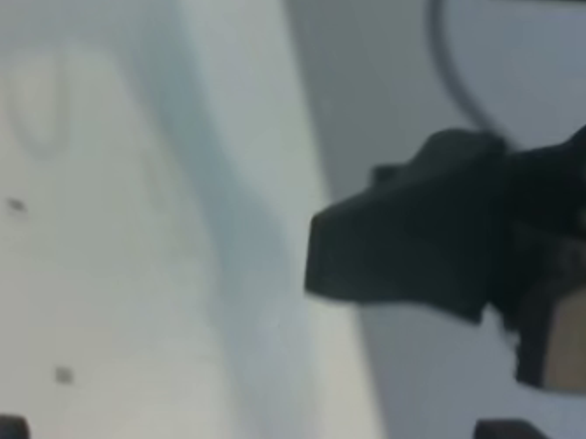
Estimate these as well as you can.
Work out how far the spot at (x=125, y=70) is from the camera's viewpoint. I need it in centimeters. Return JSON. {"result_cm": 47.3}
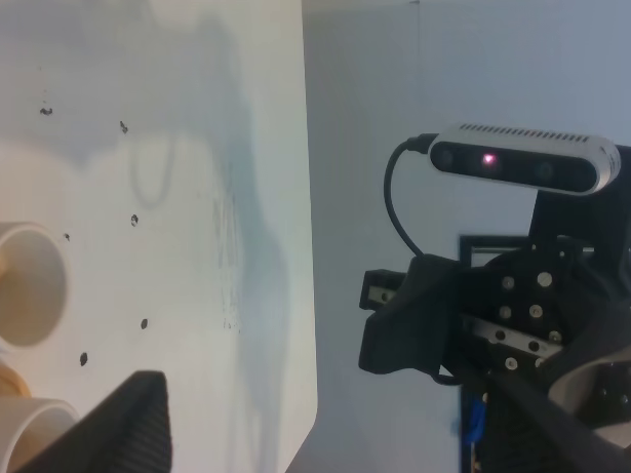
Work out how far the spot at (x=524, y=319) is from the camera's viewpoint. I need it in centimeters. Return JSON. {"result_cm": 25.7}
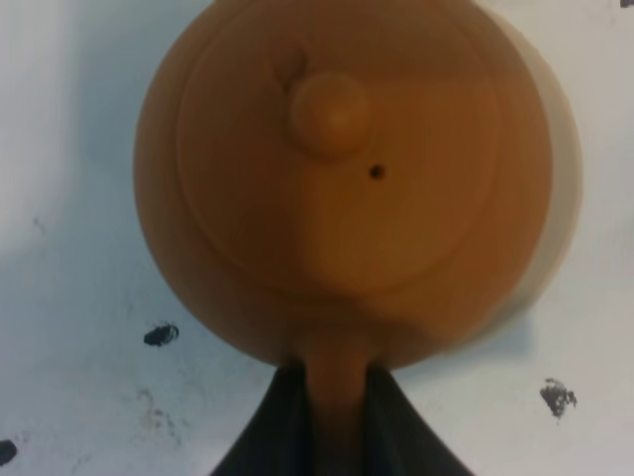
Work out how far the spot at (x=613, y=185) is from the camera's viewpoint. I need it in centimeters. Return JSON. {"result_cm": 16.0}
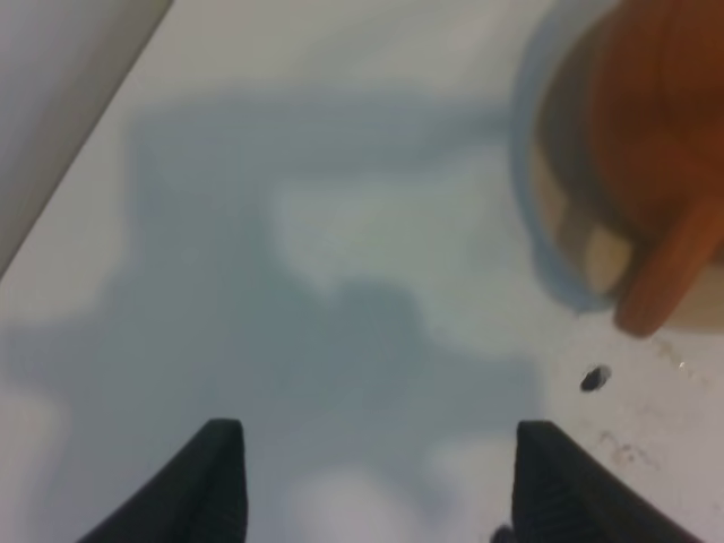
Work out how far the spot at (x=422, y=516) is from the camera's viewpoint. I need it in centimeters. Return JSON. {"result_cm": 21.2}
